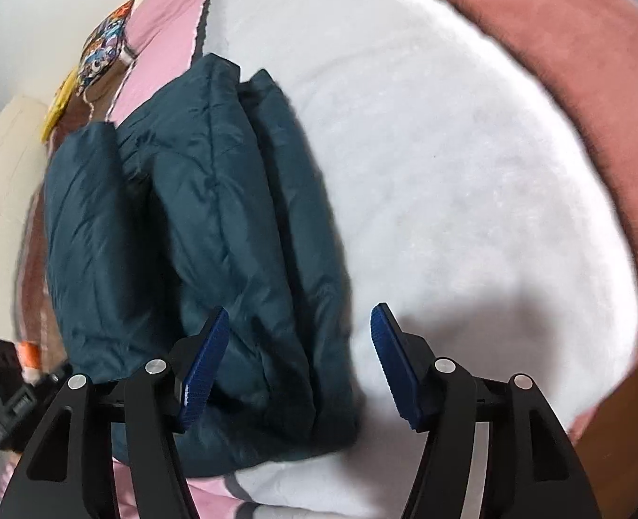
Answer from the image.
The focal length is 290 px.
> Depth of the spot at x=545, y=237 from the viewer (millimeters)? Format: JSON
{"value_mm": 119}
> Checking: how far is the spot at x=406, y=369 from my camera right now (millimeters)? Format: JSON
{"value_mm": 78}
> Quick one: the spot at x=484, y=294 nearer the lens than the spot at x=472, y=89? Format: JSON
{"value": true}
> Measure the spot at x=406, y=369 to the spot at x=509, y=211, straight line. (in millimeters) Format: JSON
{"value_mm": 113}
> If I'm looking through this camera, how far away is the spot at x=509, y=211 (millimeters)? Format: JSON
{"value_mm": 132}
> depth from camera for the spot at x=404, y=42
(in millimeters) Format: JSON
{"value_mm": 182}
